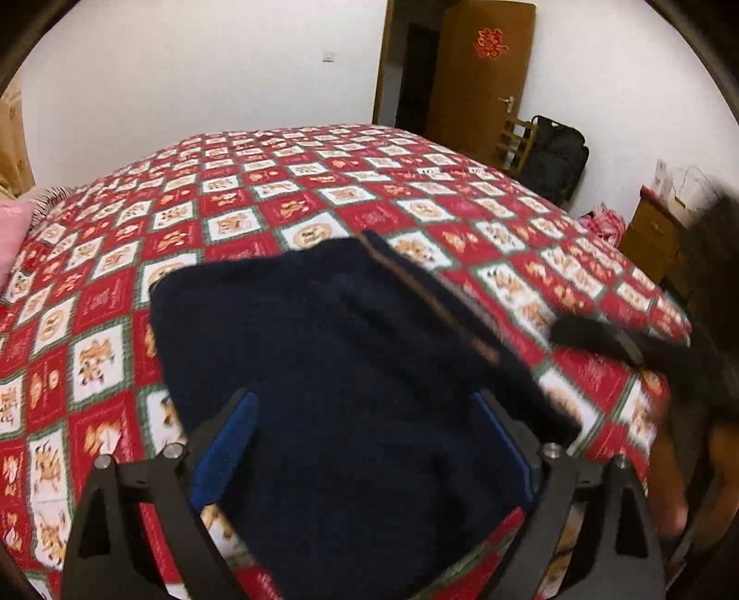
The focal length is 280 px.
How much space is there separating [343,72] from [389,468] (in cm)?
232.2

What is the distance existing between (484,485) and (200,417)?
0.198 meters

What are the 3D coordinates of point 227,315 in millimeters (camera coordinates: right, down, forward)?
(-115, 1, 225)

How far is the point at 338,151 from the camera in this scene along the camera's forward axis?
0.681m

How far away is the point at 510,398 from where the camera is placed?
0.615 feet

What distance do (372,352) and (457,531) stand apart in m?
0.145

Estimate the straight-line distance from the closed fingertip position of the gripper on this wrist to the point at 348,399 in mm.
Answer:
63

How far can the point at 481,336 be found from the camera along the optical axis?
0.214 metres

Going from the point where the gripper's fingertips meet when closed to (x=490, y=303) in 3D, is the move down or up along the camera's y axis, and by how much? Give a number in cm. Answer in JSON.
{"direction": "up", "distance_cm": 4.8}

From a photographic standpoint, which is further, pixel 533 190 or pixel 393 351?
pixel 533 190

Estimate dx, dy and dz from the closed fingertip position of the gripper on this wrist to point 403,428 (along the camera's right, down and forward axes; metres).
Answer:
(0.028, 0.041, 0.046)

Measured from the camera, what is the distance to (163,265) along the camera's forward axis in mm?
295

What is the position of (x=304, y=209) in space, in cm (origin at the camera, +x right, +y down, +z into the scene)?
(-8.9, -16.4, 41.6)

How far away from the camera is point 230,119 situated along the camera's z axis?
1.381 meters

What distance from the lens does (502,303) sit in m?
0.307

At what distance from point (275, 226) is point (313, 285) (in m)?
0.180

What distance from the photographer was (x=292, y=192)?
46.3cm

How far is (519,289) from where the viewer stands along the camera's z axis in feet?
1.086

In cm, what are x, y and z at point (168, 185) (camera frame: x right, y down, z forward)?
(-45.6, -30.5, 50.1)

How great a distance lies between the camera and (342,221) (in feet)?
1.281

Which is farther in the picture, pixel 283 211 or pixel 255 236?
pixel 283 211

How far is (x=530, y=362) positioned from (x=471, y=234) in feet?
0.790

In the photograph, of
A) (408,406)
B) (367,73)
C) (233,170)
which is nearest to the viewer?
(408,406)

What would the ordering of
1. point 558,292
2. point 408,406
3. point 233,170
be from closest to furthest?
point 408,406
point 558,292
point 233,170

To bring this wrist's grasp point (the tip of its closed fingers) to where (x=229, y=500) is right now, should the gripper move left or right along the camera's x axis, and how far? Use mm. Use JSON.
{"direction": "left", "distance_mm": 80}

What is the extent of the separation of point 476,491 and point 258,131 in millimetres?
1299

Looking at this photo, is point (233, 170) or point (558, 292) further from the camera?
point (233, 170)
